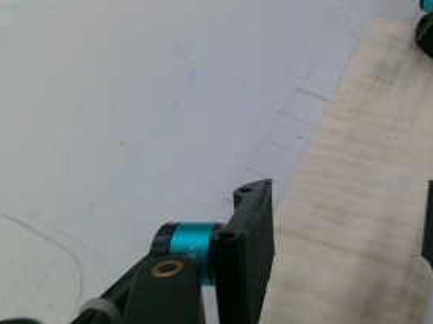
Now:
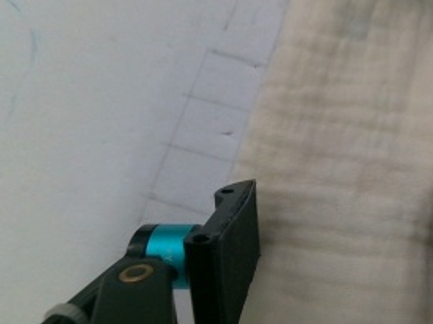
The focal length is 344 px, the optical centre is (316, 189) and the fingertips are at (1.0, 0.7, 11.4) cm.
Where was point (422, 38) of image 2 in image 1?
[430, 88]
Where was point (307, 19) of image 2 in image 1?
[357, 69]
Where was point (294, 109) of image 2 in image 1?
[342, 116]
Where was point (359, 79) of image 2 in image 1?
[386, 105]
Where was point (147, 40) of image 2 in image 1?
[258, 79]
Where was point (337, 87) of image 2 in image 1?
[371, 107]
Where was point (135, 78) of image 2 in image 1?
[247, 100]
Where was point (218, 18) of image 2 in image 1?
[304, 71]
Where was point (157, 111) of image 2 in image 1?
[257, 120]
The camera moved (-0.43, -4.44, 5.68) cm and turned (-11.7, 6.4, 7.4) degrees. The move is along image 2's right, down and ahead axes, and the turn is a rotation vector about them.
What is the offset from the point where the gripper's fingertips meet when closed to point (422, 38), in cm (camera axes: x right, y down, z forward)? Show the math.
In image 1: (430, 88)
Lens distortion: small
With the camera's turn undone = (430, 88) rotated by (11.7, -6.4, -7.4) degrees = (378, -3)
Disparity in x = 378 − 422 = -44 px
Pixels from centre = 378 − 316 = 62 px
Depth = (focal length × move right − pixels from centre × move ahead) ÷ disparity = (344 × (-0.43) − 62 × 5.68) ÷ (-44) = (-147.92 − 352.16) ÷ (-44) = -500.08 ÷ (-44) = 11.4 cm
Right of the camera = (x − centre x) × depth ÷ focal length = (422 − 316) × 11.4 ÷ 344 = 3.5 cm
Down from the camera = (y − centre y) × depth ÷ focal length = (38 − 189) × 11.4 ÷ 344 = -5.0 cm
Offset = (right, down, depth) − fingertips = (3.5, -5.0, 11.4) − (1.0, 0.7, 11.4) = (2.5, -5.7, 0.0) cm
Is that point where the fingertips would close? no
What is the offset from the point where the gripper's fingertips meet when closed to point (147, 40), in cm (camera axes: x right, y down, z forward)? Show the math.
In image 1: (258, 79)
Lens distortion: small
With the camera's turn undone = (258, 79) rotated by (11.7, -6.4, -7.4) degrees = (190, 3)
Disparity in x = 190 − 147 = 43 px
Pixels from centre = 190 − 316 = -126 px
Depth = (focal length × move right − pixels from centre × move ahead) ÷ disparity = (344 × (-0.43) − (-126) × 5.68) ÷ 43 = (-147.92 − (-715.68)) ÷ 43 = 567.76 ÷ 43 = 13.2 cm
Right of the camera = (x − centre x) × depth ÷ focal length = (147 − 316) × 13.2 ÷ 344 = -6.5 cm
Down from the camera = (y − centre y) × depth ÷ focal length = (40 − 189) × 13.2 ÷ 344 = -5.7 cm
Offset = (right, down, depth) − fingertips = (-6.5, -5.7, 13.2) − (1.0, 0.7, 11.4) = (-7.5, -6.4, 1.8) cm
Is that point where the fingertips would close? no
